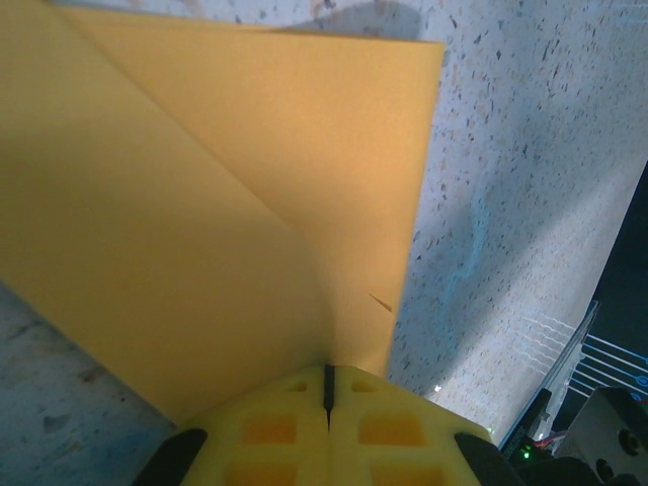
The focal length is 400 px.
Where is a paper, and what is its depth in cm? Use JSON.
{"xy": [213, 181], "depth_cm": 5.5}
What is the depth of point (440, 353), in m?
0.153
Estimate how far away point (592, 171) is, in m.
0.241
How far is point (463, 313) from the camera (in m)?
0.155
